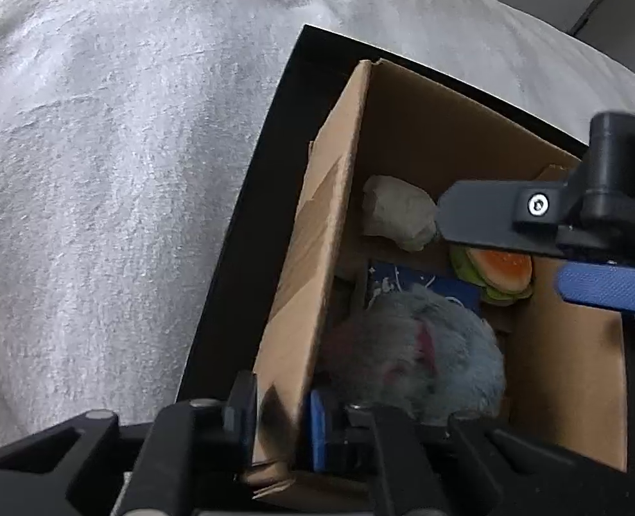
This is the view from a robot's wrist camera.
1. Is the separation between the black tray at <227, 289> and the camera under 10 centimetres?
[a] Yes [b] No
[b] No
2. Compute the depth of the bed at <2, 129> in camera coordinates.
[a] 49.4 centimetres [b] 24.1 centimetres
[b] 24.1 centimetres
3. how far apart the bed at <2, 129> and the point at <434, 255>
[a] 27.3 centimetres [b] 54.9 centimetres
[a] 27.3 centimetres
